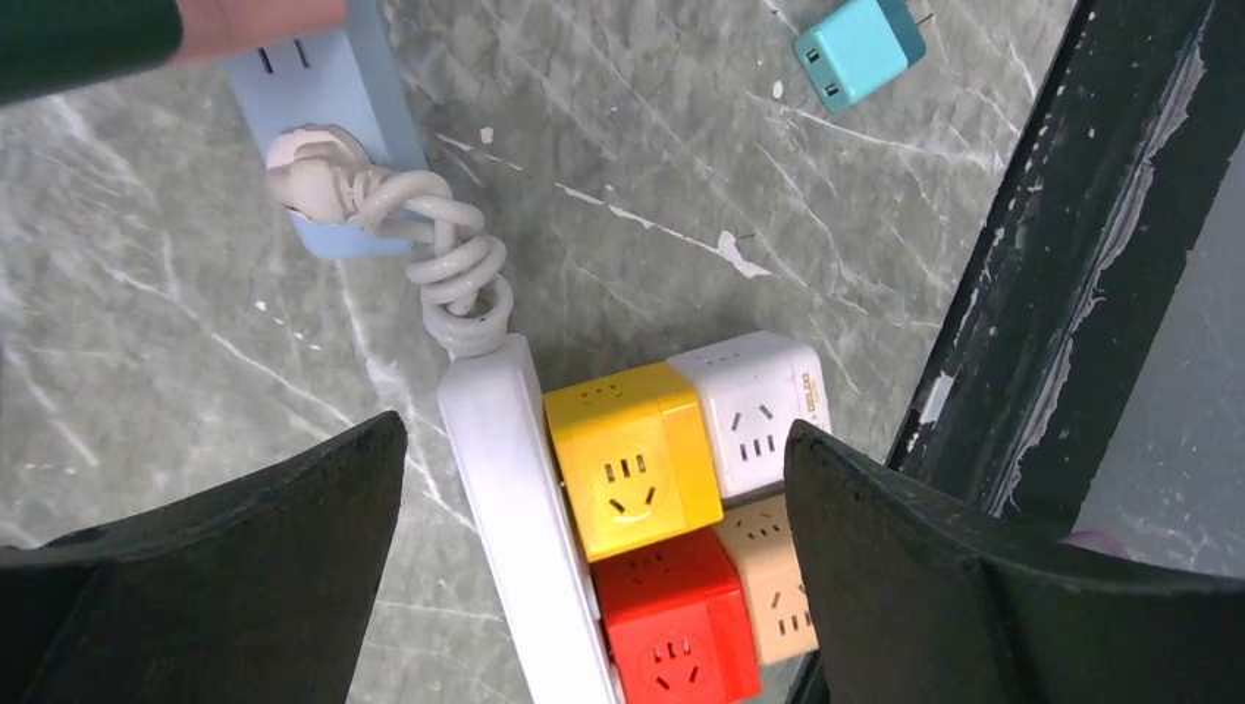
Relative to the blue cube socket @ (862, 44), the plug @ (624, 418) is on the left in the image.
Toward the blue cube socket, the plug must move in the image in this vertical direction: up.
